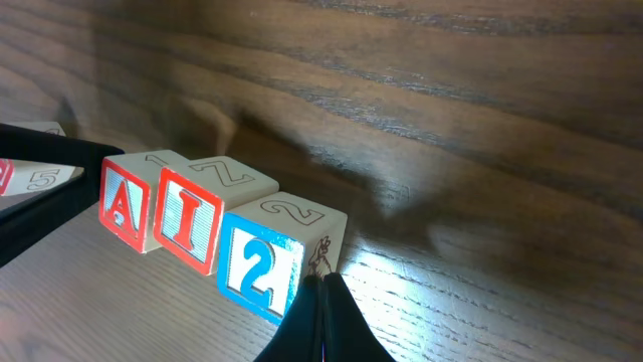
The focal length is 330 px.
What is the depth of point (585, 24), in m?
0.076
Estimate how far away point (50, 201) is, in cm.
12.1
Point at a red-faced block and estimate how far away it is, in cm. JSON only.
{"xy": [133, 169], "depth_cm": 12.0}
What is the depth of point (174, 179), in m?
0.107
